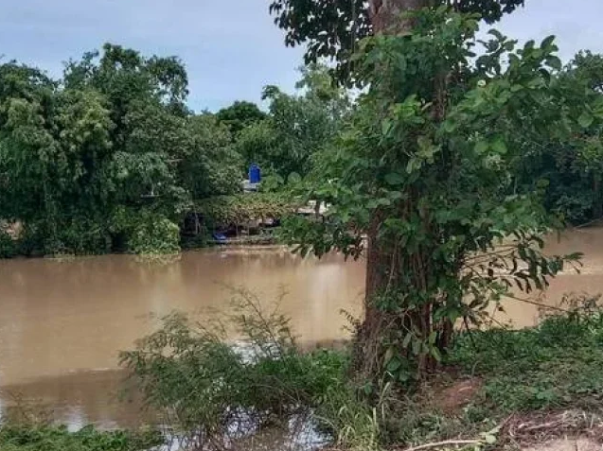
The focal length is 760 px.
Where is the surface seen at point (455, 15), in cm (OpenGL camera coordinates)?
(89, 121, -451)

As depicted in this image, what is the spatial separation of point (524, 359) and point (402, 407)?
98 centimetres

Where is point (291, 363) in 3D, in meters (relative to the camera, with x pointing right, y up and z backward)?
(-0.08, -1.11, -6.06)

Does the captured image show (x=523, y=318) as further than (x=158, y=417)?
Yes

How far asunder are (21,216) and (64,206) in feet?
4.62

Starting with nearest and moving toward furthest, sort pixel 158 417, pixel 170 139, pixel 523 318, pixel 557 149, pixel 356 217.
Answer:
pixel 356 217 < pixel 557 149 < pixel 158 417 < pixel 523 318 < pixel 170 139

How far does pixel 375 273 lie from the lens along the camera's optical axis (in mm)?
5266

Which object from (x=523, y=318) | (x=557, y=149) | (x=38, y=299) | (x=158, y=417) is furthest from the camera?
(x=38, y=299)

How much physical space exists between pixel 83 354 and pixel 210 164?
14526 mm

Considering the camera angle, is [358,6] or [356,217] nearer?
[356,217]

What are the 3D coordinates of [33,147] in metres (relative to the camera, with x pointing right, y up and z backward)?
(-7.25, 2.10, -20.47)

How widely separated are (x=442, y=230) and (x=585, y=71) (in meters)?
1.25

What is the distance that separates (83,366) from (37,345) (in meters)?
1.69

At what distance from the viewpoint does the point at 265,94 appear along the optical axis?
91.4 feet

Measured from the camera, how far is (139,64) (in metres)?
22.5

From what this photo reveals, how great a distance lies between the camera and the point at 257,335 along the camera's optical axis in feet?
20.2

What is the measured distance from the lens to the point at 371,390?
4.91 metres

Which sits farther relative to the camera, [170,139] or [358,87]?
[170,139]

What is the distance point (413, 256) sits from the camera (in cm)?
502

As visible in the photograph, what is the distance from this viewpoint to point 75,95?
21.0 m

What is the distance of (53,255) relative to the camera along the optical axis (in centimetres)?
2206

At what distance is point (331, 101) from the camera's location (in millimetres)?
28069

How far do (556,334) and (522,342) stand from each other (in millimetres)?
280
